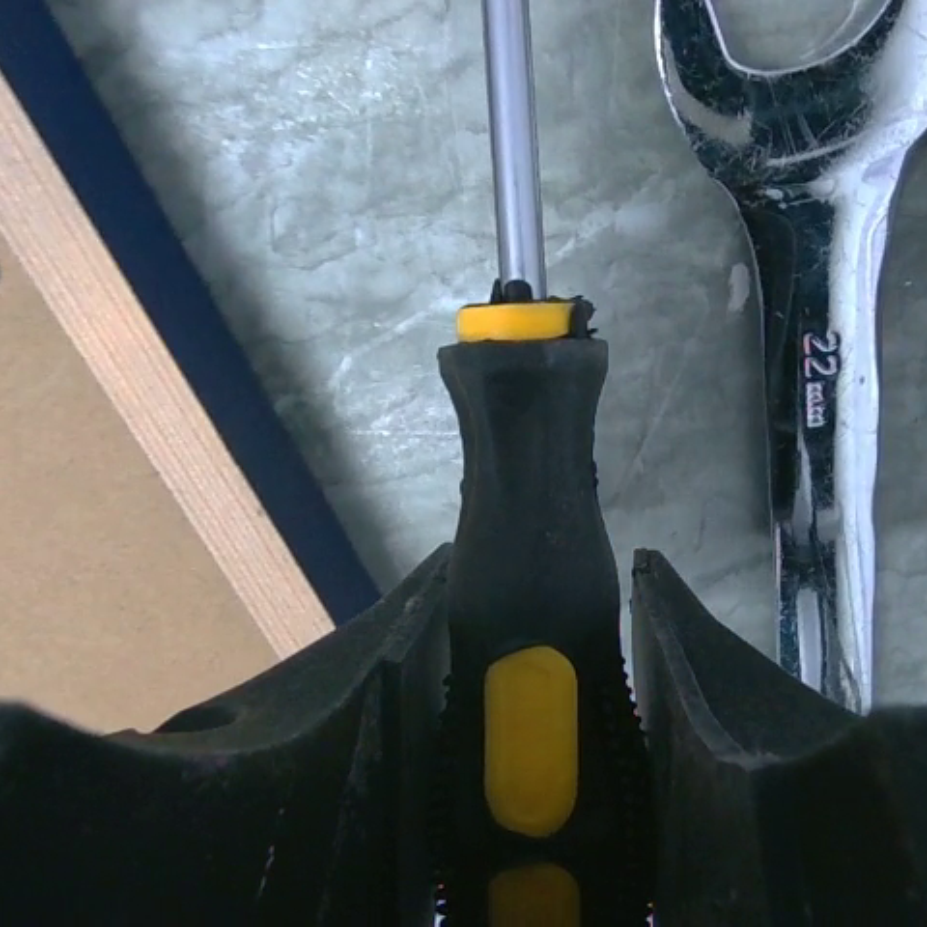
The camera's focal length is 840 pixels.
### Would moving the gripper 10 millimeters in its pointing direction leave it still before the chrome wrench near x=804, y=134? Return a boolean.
True

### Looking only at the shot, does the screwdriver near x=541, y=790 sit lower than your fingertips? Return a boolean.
True

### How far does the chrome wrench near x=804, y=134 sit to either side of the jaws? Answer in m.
Right 0.038 meters

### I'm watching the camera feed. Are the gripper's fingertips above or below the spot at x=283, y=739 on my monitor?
Above

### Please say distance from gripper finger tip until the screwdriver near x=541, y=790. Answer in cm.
5.2 centimeters

